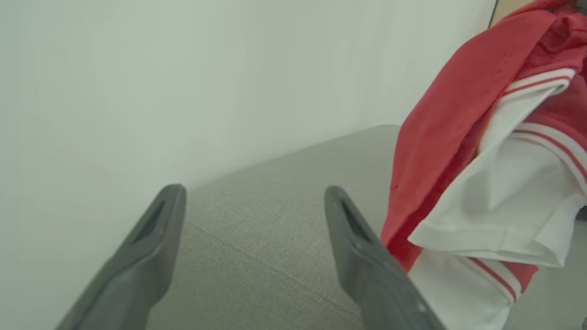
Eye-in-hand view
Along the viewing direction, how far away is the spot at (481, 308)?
29.3 centimeters, roughly.
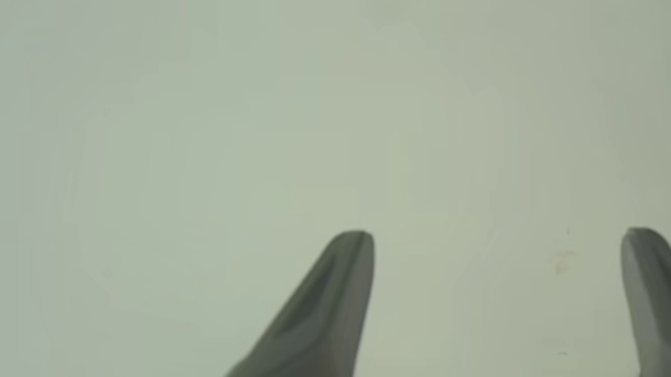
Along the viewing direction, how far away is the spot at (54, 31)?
57.5 centimeters, roughly.
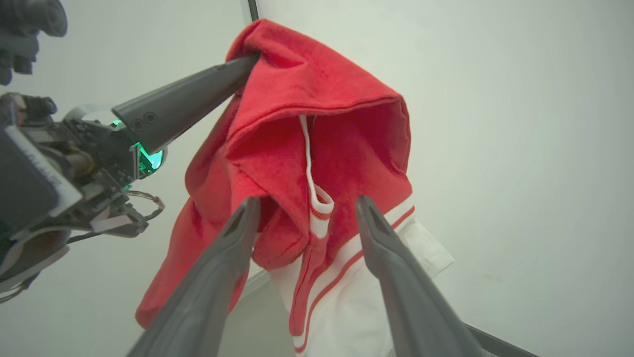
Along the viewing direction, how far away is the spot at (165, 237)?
63.7 centimeters, roughly.
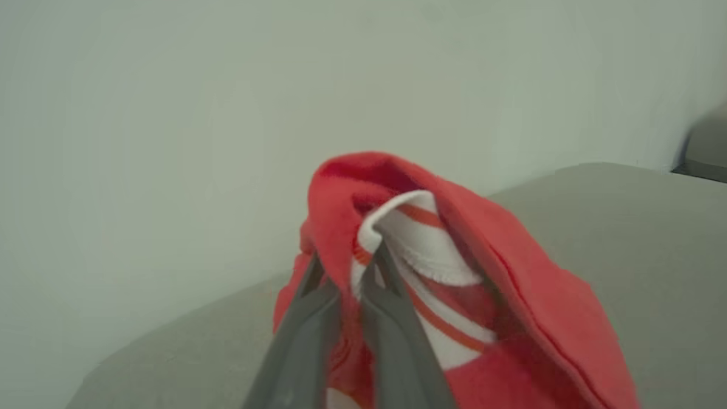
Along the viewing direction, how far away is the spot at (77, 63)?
31.0 centimeters, roughly.
